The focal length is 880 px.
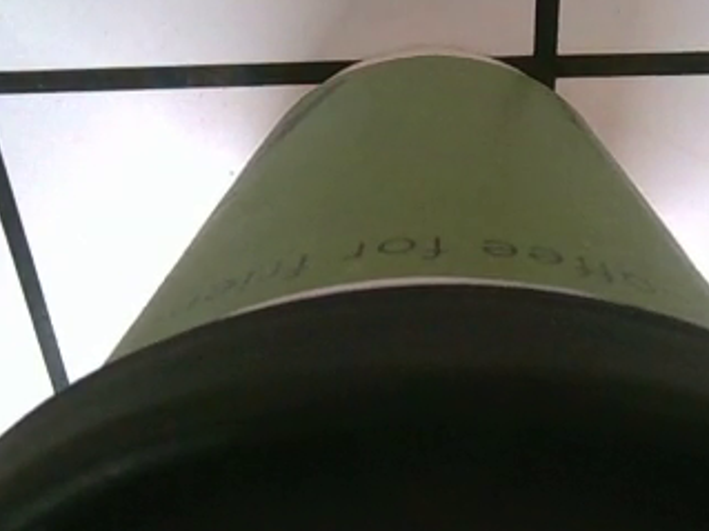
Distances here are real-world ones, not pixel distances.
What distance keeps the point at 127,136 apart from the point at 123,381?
0.107 metres

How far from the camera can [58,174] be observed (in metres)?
0.166

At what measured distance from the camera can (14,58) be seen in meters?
0.155

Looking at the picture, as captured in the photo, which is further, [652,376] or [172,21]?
[172,21]

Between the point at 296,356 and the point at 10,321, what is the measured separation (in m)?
0.142

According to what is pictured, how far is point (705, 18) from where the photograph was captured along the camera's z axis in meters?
0.144

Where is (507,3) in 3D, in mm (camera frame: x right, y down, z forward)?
(25, -43, 145)

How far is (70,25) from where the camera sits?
0.498 ft

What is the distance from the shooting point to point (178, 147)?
0.162m

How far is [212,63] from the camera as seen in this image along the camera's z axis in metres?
0.154

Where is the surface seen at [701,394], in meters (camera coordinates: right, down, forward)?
(0.023, 0.009, 0.056)

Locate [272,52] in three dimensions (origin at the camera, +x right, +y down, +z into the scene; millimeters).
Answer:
(-14, -36, 152)

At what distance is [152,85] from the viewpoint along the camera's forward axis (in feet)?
0.512

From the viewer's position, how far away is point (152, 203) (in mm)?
168

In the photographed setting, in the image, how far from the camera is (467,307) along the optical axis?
6.0 cm

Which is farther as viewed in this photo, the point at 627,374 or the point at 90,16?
the point at 90,16

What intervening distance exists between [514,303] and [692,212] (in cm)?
11.4

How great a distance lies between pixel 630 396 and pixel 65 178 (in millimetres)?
134

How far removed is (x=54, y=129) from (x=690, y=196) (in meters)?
0.116

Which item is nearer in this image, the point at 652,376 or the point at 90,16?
the point at 652,376
